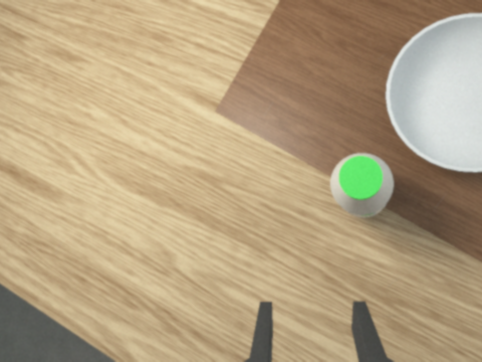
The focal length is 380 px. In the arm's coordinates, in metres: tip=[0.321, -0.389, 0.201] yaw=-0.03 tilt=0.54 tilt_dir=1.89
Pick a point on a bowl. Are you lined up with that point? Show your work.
Bowl: at (475, 93)
Spot straight below the gripper: (342, 269)
Gap right in the image ≈ 0.133 m
Gap up in the image ≈ 0.168 m
Image right, in the arm's axes = (cos(yaw), sin(yaw)) = (cos(-0.03), sin(-0.03)) = (1.000, -0.030)
Image up, in the arm's axes = (-sin(yaw), cos(yaw)) = (0.030, 1.000)
Move = gap right · image right + gap up · image up = 0.133 · (1.000, -0.030) + 0.168 · (0.030, 1.000) = (0.138, 0.164) m
New position = tip + move = (0.321, -0.389) + (0.138, 0.164) = (0.459, -0.225) m
Length of the move = √(0.138² + 0.164²) = 0.214 m
Lined up (within 0.02 m)? 0.214 ≥ 0.02, so no
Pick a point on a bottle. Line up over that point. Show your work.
Bottle: at (362, 184)
Spot straight below the gripper: (342, 269)
Gap right in the image ≈ 0.024 m
Gap up in the image ≈ 0.071 m
Image right, in the arm's axes = (cos(yaw), sin(yaw)) = (cos(-0.03), sin(-0.03)) = (1.000, -0.030)
Image up, in the arm's axes = (-sin(yaw), cos(yaw)) = (0.030, 1.000)
Move = gap right · image right + gap up · image up = 0.024 · (1.000, -0.030) + 0.071 · (0.030, 1.000) = (0.026, 0.070) m
New position = tip + move = (0.321, -0.389) + (0.026, 0.070) = (0.347, -0.319) m
Length of the move = √(0.026² + 0.070²) = 0.075 m
Lined up before moving (within 0.02 m)? 0.075 ≥ 0.02, so no
